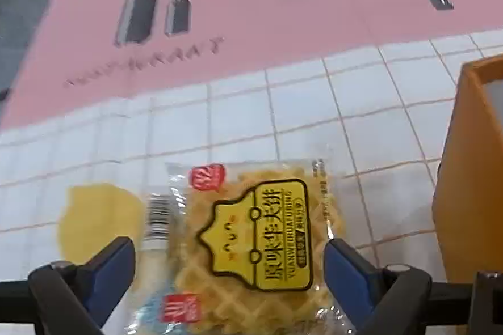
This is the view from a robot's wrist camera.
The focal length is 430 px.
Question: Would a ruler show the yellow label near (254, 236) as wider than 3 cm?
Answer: yes

